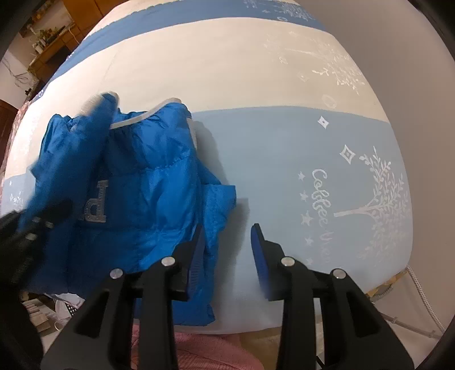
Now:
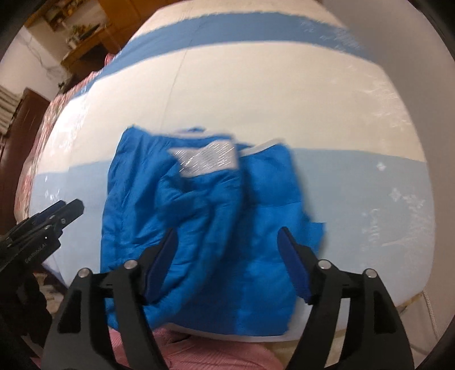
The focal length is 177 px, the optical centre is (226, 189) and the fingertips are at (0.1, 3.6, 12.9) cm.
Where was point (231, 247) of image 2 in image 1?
[120, 217]
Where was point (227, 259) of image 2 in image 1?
[115, 230]
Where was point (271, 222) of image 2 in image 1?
[160, 186]
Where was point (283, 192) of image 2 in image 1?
[169, 150]
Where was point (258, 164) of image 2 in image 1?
[150, 127]
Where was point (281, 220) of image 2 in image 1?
[170, 183]
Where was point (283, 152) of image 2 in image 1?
[172, 109]
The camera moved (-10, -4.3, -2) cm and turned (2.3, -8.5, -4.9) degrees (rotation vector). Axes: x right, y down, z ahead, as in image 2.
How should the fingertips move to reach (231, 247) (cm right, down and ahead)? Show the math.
Same point in image 1: (120, 217)
Lens distortion: too large to triangulate
Depth ≈ 21.4 cm
Right of the camera ≈ 0.7 cm
Down from the camera ≈ 7.3 cm
Offset = (right, down, depth) - fingertips = (0.7, 7.3, 21.4) - (0.1, 3.6, 12.9) = (0.6, 3.7, 8.5) cm
Would closing now pinch that exact spot? no
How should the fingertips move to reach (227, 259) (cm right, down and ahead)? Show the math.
Same point in image 1: (115, 230)
Lens distortion: too large to triangulate
Depth ≈ 21.2 cm
Right of the camera ≈ 0.1 cm
Down from the camera ≈ 8.9 cm
Offset = (right, down, depth) - fingertips = (0.1, 8.9, 21.2) - (0.1, 3.6, 12.9) = (0.0, 5.3, 8.3) cm
Would closing now pinch that exact spot? no
